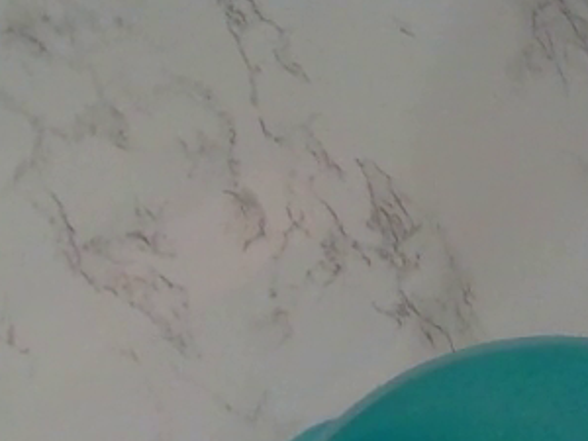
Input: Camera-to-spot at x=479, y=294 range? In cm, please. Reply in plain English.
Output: 30.5 centimetres from the camera.
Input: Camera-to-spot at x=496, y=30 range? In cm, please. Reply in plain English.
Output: 35.3 centimetres from the camera.
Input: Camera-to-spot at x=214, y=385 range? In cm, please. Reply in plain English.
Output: 27.8 centimetres from the camera.
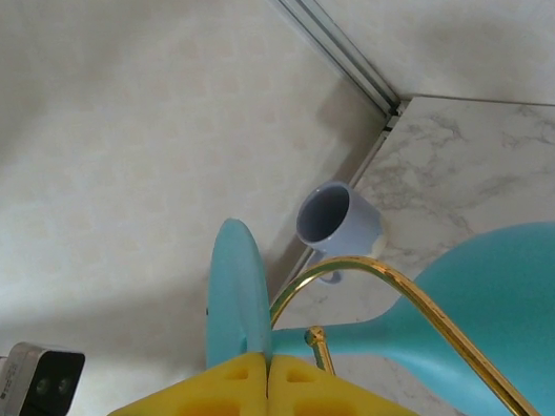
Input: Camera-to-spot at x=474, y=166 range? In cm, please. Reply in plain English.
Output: 50.8 centimetres from the camera.
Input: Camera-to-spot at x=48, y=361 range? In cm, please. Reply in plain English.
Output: 23.6 centimetres from the camera.
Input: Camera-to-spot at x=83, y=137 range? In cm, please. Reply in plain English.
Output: 50.8 centimetres from the camera.
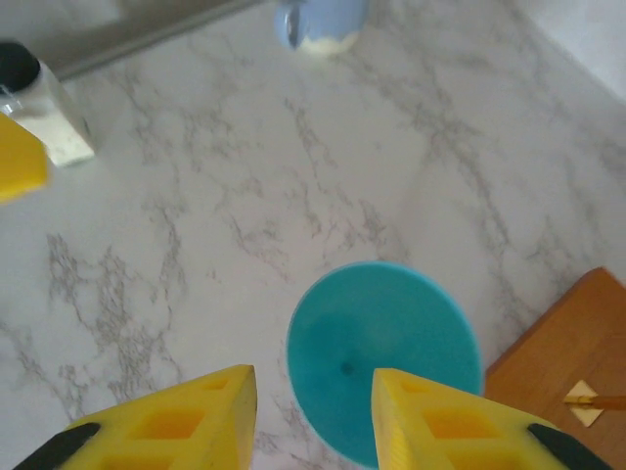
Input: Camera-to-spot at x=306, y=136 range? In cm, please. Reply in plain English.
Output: 39.6 centimetres from the camera.
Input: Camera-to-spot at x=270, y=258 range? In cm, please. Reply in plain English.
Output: 34.6 centimetres from the camera.
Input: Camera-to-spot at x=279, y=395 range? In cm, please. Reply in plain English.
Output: 30.5 centimetres from the camera.
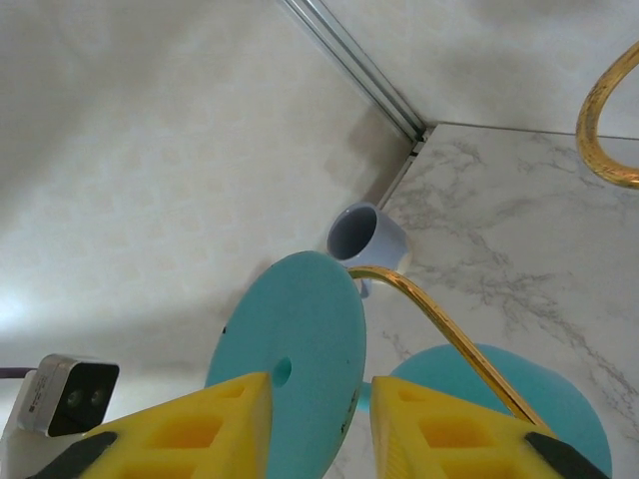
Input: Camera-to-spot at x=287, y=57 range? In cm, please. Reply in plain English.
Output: 57.1 centimetres from the camera.
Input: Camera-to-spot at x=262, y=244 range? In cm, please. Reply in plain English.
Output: 64.6 centimetres from the camera.
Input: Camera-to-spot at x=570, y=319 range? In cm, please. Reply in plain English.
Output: 37.6 centimetres from the camera.
